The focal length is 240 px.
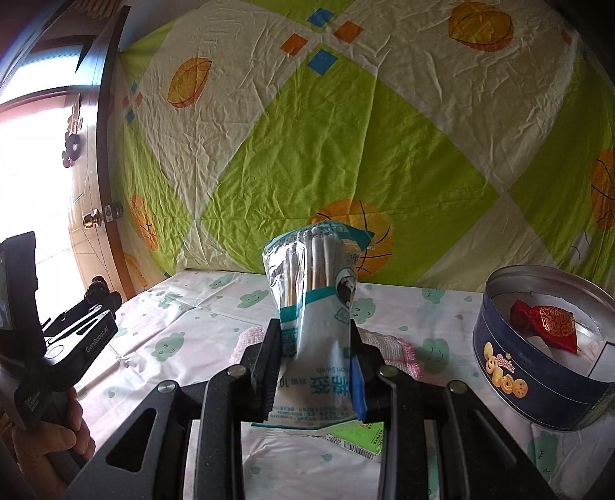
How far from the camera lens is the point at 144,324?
334 millimetres

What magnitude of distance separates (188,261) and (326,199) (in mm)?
392

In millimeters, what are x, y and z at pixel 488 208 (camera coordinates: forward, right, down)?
(270, 265, -83)

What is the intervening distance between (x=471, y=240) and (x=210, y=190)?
0.472 metres

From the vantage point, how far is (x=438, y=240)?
0.324 metres

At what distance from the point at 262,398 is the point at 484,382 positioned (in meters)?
0.232

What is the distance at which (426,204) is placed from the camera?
11.75 inches

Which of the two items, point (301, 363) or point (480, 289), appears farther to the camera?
point (480, 289)

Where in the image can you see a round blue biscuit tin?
[538, 381]

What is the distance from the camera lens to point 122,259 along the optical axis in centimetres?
61.4

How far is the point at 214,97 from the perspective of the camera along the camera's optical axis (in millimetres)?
335

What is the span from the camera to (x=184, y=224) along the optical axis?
478 millimetres

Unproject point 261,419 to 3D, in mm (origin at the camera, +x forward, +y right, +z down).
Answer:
(67, -17, 52)

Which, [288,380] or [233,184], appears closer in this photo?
[288,380]

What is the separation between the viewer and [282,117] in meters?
0.314

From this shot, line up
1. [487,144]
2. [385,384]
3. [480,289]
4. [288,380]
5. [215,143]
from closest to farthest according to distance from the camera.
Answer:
[385,384]
[288,380]
[487,144]
[480,289]
[215,143]

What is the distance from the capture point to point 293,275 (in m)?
0.121

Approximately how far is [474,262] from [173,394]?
412 millimetres

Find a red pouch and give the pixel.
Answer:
(546, 319)
